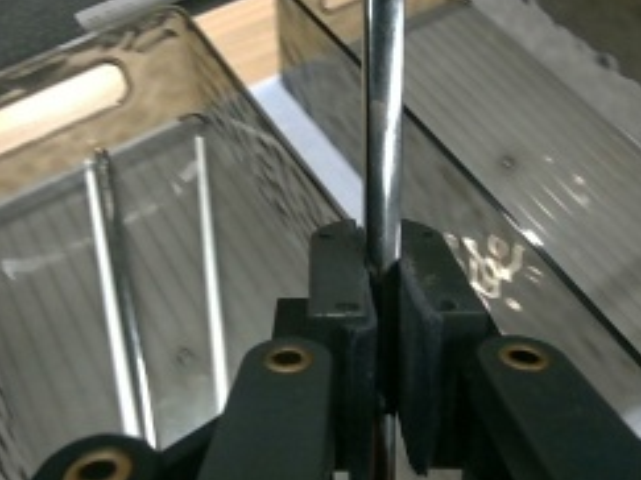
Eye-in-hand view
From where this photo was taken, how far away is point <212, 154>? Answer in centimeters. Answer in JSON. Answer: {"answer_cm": 31.7}
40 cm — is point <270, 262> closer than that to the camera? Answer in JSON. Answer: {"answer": true}
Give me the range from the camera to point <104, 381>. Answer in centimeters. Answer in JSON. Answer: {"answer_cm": 25.6}
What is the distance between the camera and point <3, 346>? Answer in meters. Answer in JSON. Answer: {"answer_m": 0.263}
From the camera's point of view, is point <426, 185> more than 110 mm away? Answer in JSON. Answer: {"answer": true}
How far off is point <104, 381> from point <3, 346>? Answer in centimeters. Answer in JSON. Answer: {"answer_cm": 5.1}
